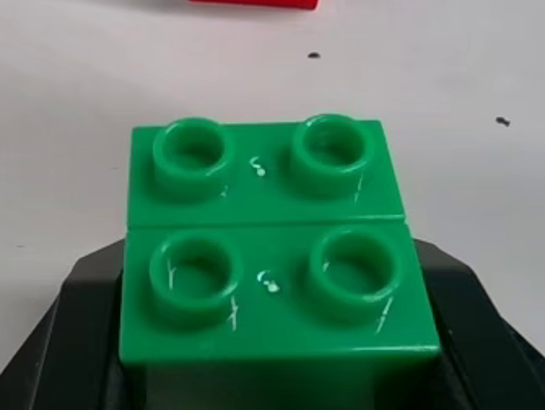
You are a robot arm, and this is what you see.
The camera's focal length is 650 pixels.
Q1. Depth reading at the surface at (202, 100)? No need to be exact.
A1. approx. 6 in

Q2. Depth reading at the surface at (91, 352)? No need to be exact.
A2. approx. 3 in

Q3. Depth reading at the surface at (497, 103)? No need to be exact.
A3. approx. 6 in

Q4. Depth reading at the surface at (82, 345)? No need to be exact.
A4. approx. 3 in

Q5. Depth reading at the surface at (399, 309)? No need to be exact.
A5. approx. 3 in

